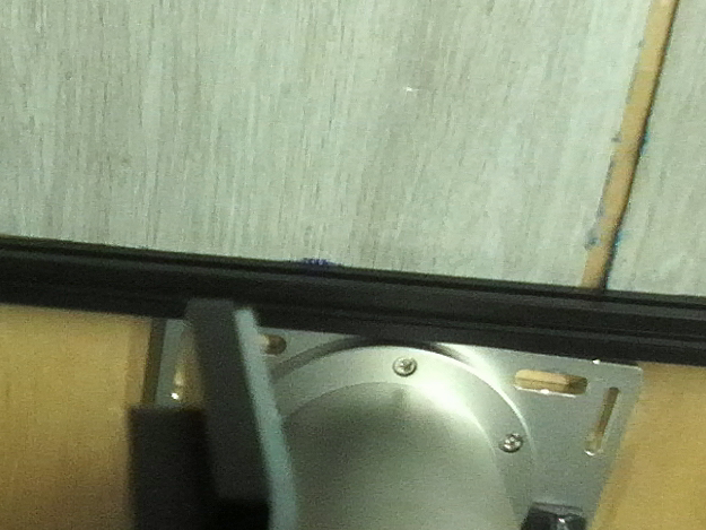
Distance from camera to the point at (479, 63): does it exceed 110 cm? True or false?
False

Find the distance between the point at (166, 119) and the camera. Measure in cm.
44.7

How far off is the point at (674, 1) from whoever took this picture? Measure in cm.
45.0

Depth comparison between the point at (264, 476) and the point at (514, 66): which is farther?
point at (514, 66)

